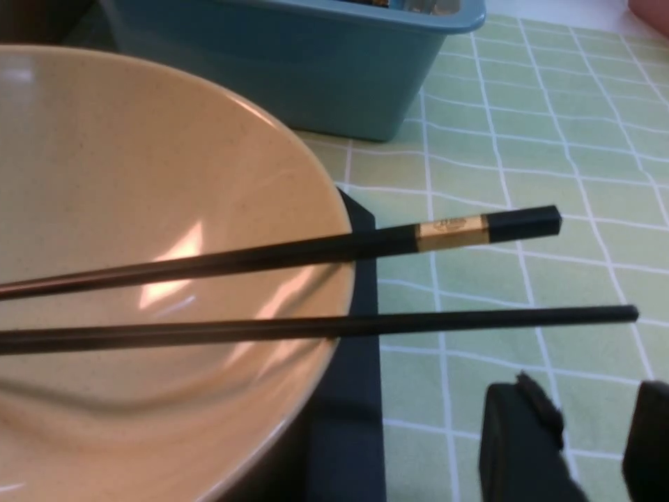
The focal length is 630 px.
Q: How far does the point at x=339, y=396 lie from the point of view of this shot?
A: 22.1 cm.
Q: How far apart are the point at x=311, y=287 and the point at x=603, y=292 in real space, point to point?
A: 17.7 cm.
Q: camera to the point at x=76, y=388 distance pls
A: 24.0 cm.
